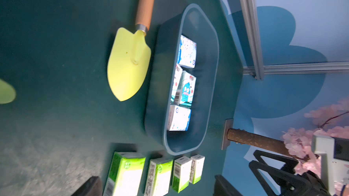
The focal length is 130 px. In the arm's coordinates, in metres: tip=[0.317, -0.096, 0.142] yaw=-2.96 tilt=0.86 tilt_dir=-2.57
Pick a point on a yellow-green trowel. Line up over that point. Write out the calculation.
Yellow-green trowel: at (128, 62)
Where the gripper would land: (88, 128)
Gap right in the image: about 0.060 m
Gap up in the image: about 0.085 m
Image right, in the arm's axes = (cos(yaw), sin(yaw)) = (cos(-2.96), sin(-2.96)) = (-0.984, -0.181)
Image up, in the arm's axes = (-sin(yaw), cos(yaw)) = (0.181, -0.984)
Move = gap right * image right + gap up * image up = 0.060 * (-0.984, -0.181) + 0.085 * (0.181, -0.984) = (-0.044, -0.095) m
New position = tip + move = (0.317, -0.096) + (-0.044, -0.095) = (0.273, -0.191) m
Length of the move = sqrt((-0.044)^2 + (-0.095)^2) = 0.105 m
Lined up before moving (within 0.02 m)? 0.105 >= 0.02, so no
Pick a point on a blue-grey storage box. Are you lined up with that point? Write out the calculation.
Blue-grey storage box: at (155, 97)
Where the gripper would land: (88, 128)
Gap right in the image: about 0.098 m
Gap up in the image: about 0.032 m
Image right, in the arm's axes = (cos(yaw), sin(yaw)) = (cos(-2.96), sin(-2.96)) = (-0.984, -0.181)
Image up, in the arm's axes = (-sin(yaw), cos(yaw)) = (0.181, -0.984)
Move = gap right * image right + gap up * image up = 0.098 * (-0.984, -0.181) + 0.032 * (0.181, -0.984) = (-0.091, -0.049) m
New position = tip + move = (0.317, -0.096) + (-0.091, -0.049) = (0.226, -0.145) m
Length of the move = sqrt((-0.091)^2 + (-0.049)^2) = 0.103 m
Lined up (within 0.02 m)? 0.103 >= 0.02, so no
